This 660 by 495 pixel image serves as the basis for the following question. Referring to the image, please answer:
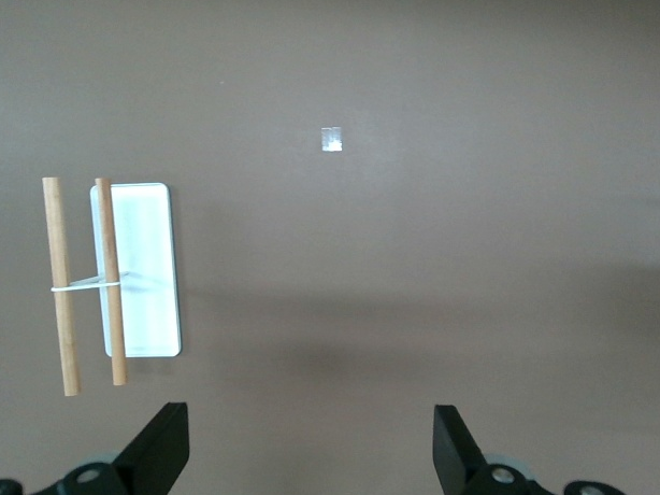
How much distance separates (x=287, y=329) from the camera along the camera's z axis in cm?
57.1

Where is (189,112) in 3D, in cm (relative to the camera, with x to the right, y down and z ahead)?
(-18.4, -17.7, 55.1)

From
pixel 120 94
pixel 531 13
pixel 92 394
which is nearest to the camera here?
pixel 531 13

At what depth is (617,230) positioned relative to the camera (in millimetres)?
529

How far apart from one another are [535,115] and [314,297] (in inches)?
14.52

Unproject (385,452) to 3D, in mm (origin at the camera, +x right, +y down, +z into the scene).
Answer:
(78, 289, 578)

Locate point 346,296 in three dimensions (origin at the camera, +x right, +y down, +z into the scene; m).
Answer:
(0.023, 0.066, 0.561)

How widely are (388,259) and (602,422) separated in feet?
1.216

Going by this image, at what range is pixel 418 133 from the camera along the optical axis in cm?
53.4

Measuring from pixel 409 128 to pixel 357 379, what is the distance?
13.46 inches

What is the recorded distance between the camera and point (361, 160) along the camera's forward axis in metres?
0.542

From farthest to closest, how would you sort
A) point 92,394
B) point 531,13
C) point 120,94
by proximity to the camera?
point 92,394 → point 120,94 → point 531,13

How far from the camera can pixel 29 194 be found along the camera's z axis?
576 millimetres

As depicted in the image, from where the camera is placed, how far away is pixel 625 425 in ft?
1.812

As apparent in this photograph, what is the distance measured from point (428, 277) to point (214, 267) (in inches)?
11.35

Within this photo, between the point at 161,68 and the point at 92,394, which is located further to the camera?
the point at 92,394

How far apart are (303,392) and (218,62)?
1.489 ft

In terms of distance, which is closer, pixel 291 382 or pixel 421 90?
pixel 421 90

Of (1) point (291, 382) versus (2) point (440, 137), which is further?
(1) point (291, 382)

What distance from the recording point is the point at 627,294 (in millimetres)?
535

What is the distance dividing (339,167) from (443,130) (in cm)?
14.1

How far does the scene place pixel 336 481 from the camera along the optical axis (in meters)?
0.587

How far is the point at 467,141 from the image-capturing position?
531 millimetres
